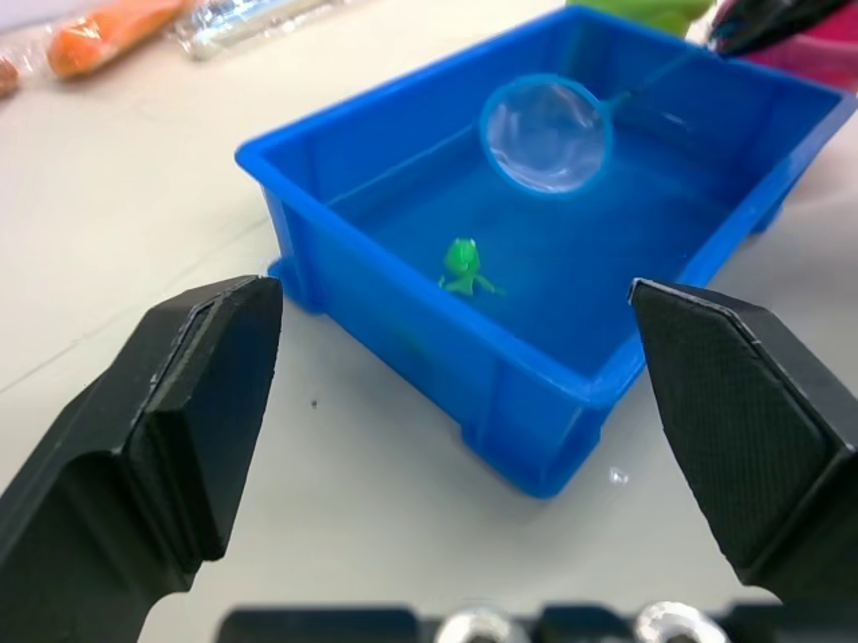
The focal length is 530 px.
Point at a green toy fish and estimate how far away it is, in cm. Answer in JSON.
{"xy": [463, 255], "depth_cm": 26.2}
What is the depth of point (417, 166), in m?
0.30
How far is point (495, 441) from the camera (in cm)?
21.2
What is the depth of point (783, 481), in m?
0.06
